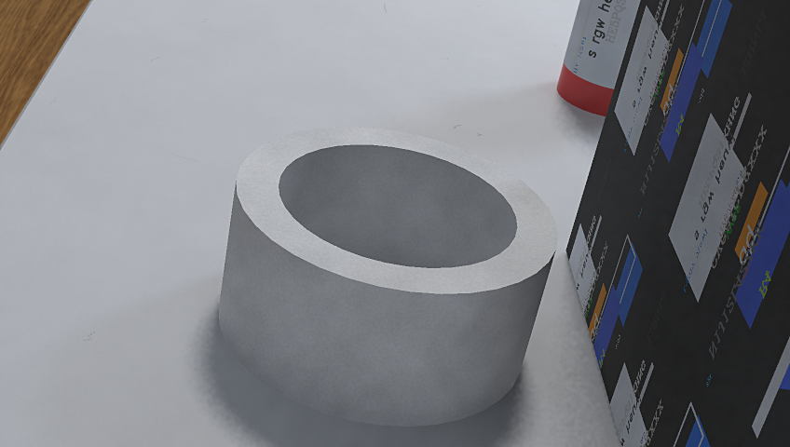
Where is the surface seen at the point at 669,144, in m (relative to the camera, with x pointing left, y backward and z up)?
(-0.083, -0.366, 0.024)

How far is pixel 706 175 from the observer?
0.331 m

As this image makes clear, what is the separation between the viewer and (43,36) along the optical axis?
2574 millimetres

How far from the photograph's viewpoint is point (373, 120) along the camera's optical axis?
540mm

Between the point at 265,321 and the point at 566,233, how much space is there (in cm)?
16.8

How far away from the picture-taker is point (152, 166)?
467mm

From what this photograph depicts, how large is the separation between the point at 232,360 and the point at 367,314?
0.184ft

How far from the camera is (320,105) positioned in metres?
0.544

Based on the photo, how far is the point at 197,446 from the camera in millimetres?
335

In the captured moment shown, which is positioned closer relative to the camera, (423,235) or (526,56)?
(423,235)

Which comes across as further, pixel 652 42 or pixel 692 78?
pixel 652 42

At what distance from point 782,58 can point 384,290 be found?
12.1 centimetres

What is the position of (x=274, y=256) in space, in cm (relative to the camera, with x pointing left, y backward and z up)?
(3.5, -34.5, -0.9)

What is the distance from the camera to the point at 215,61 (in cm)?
56.4

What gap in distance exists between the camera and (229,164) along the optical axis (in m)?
0.480

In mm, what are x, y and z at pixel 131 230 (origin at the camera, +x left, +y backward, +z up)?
(93, -425, -2)

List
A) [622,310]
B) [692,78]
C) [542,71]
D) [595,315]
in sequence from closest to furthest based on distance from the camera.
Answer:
[692,78], [622,310], [595,315], [542,71]

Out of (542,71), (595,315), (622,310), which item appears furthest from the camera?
(542,71)

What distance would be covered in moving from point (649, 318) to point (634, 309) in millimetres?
15

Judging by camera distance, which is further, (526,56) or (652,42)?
(526,56)

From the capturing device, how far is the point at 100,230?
16.57 inches

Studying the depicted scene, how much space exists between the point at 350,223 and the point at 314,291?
0.086m

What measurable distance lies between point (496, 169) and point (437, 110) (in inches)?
6.22
